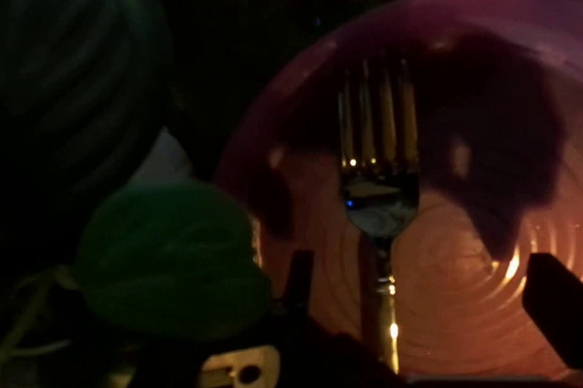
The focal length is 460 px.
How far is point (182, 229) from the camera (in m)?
0.080
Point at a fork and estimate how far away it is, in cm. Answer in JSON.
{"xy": [378, 150], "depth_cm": 15.0}
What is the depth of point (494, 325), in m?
0.191
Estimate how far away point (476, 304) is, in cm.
18.9
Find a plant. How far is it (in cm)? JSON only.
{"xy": [164, 273], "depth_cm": 8.2}
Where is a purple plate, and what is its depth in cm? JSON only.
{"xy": [575, 115], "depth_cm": 15.8}
